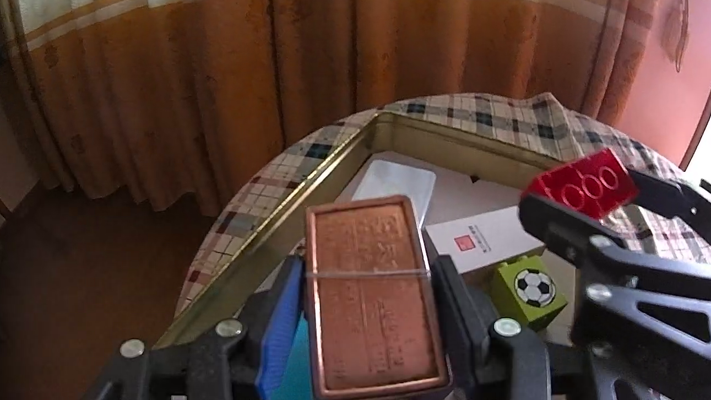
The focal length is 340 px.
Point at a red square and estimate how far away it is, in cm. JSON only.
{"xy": [465, 243], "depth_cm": 19.9}
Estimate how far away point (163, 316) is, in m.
0.77
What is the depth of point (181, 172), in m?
0.95
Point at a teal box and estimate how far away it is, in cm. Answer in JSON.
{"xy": [300, 397], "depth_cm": 11.9}
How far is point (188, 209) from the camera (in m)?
1.05
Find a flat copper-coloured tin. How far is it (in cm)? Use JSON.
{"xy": [375, 298], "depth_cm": 10.3}
